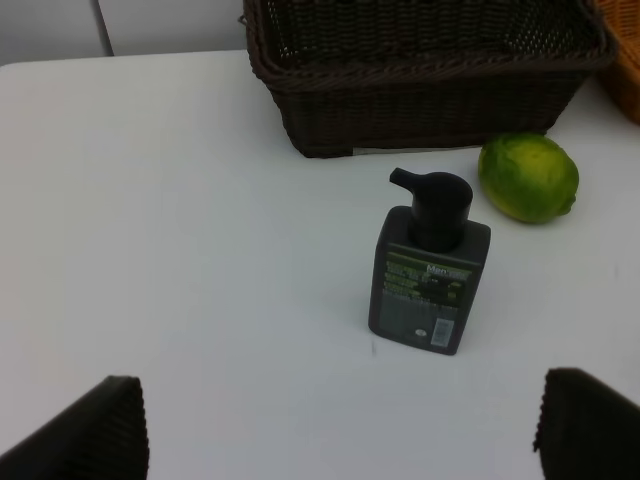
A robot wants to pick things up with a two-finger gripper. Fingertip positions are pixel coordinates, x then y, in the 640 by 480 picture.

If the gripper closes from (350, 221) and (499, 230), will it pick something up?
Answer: Yes

